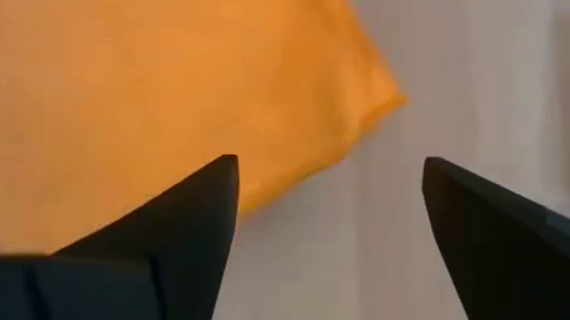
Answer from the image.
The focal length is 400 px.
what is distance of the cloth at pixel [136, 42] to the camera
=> 151 millimetres
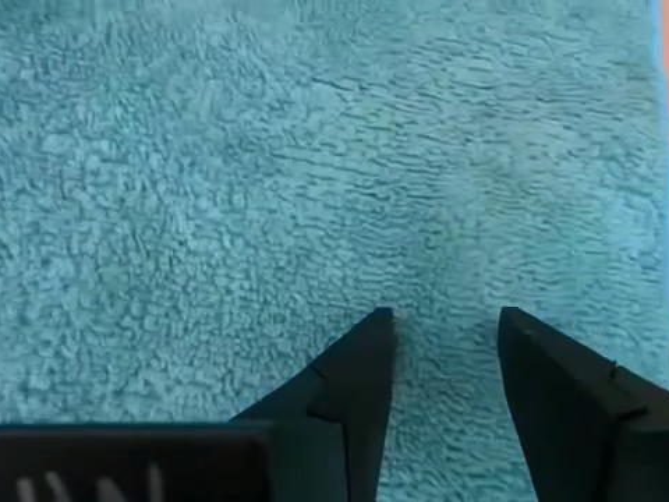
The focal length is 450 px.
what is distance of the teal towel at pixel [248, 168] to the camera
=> 115 millimetres
